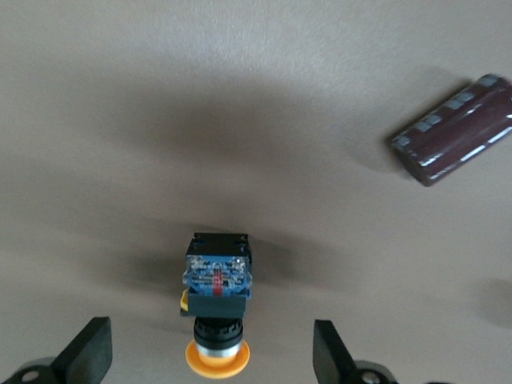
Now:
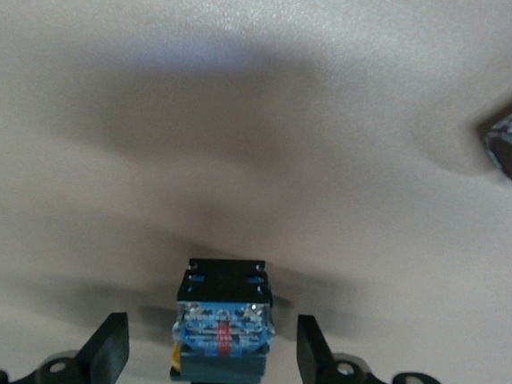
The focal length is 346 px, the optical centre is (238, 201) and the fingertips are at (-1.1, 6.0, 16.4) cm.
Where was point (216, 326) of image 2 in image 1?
[212, 273]
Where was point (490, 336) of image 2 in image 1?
[416, 293]
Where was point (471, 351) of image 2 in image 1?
[404, 305]
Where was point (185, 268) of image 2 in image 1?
[191, 237]
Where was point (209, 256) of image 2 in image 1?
[208, 230]
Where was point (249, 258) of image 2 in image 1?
[237, 232]
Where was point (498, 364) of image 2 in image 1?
[425, 316]
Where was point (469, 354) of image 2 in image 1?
[403, 307]
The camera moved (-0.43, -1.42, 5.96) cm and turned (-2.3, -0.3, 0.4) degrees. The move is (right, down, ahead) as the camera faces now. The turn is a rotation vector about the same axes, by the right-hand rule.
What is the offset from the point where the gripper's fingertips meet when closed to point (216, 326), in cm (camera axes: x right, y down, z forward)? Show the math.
Match in image 1: (212, 273)
Lens distortion: small
Corrected for the turn = (212, 273) rotated by (2.3, 0.3, -0.4) degrees = (214, 259)
Shift in y = 259 - 326 = -67 px
Pixels from centre = 259 - 201 = 58 px
Depth = (focal length * move down - pixels from centre * move ahead) / shift = (346 * (-1.42) - 58 * 5.96) / (-67) = (-491.32 - 345.68) / (-67) = -837 / (-67) = 12.5 cm
Right of the camera = (x - centre x) * depth / focal length = (216 - 238) * 12.5 / 346 = -0.8 cm
Down from the camera = (y - centre y) * depth / focal length = (326 - 201) * 12.5 / 346 = 4.5 cm
From the fingertips = (right, down, depth) - fingertips = (-0.8, 4.5, 12.5) - (-1.1, 6.0, 16.4) = (0.3, -1.5, -3.9) cm
Between the fingers? no
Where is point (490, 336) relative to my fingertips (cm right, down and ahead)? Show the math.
Match in image 1: (416, 293)
Lens distortion: small
Corrected for the turn = (416, 293) rotated by (2.3, 0.3, -0.4) degrees = (417, 277)
Shift in x = 417 - 490 = -73 px
Pixels from centre = 417 - 238 = 179 px
Depth = (focal length * move right - pixels from centre * move ahead) / shift = (346 * (-0.43) - 179 * 5.96) / (-73) = (-148.78 - 1066.84) / (-73) = -1215.62 / (-73) = 16.7 cm
Right of the camera: about 12.3 cm
Down from the camera: about 6.6 cm
From the fingertips = (right, down, depth) - fingertips = (12.3, 6.6, 16.7) - (-1.1, 6.0, 16.4) = (13.4, 0.6, 0.3) cm
Between the fingers? no
